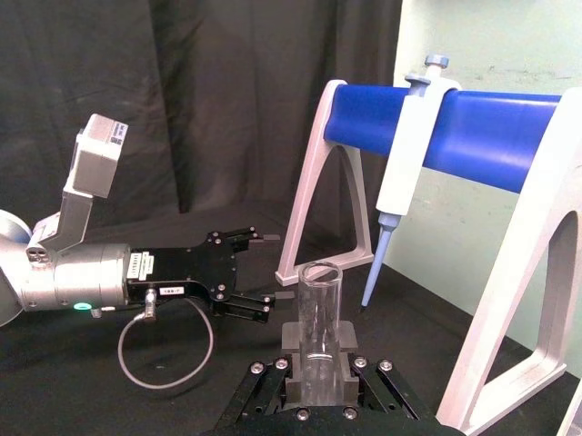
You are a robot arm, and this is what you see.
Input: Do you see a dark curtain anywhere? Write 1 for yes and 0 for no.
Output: 1
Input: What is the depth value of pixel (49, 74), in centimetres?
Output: 57.2 cm.
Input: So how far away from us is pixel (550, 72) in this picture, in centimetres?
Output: 57.4 cm.
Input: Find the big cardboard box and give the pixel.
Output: Big cardboard box not visible.
